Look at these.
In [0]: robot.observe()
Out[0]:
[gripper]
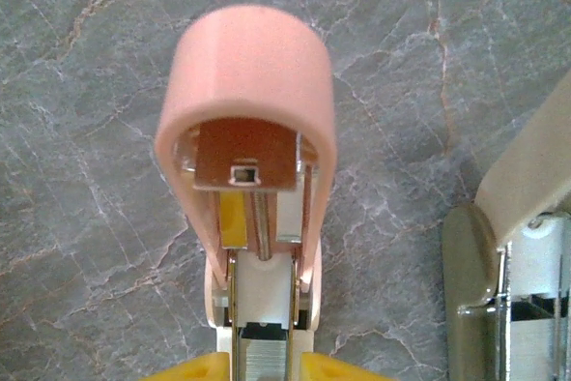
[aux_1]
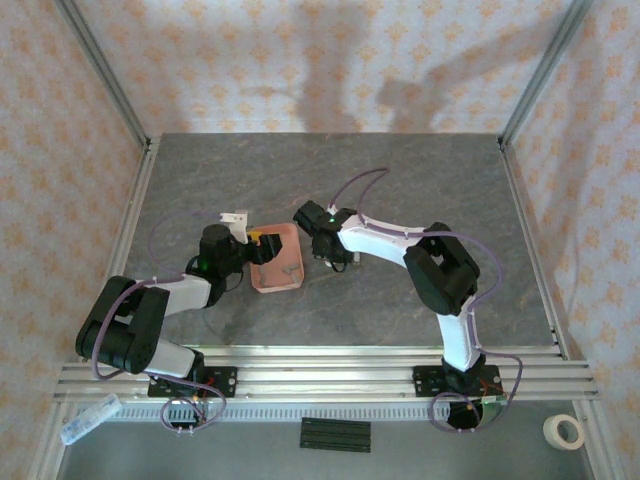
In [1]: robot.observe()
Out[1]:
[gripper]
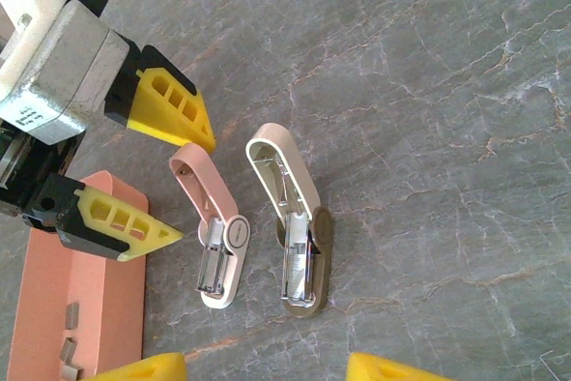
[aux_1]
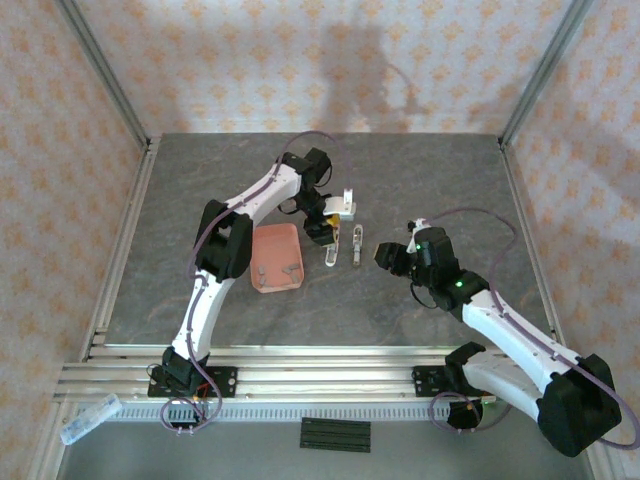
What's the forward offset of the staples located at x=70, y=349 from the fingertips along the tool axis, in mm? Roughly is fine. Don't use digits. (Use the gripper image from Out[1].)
one hundred ninety-four millimetres
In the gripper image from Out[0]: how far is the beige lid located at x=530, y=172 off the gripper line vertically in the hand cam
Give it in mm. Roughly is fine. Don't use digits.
up: fifty-two millimetres
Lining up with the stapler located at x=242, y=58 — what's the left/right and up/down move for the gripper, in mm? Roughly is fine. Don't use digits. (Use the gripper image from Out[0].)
left: three millimetres; up: seventy-one millimetres
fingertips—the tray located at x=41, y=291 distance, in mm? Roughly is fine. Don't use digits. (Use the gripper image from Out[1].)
three hundred forty millimetres
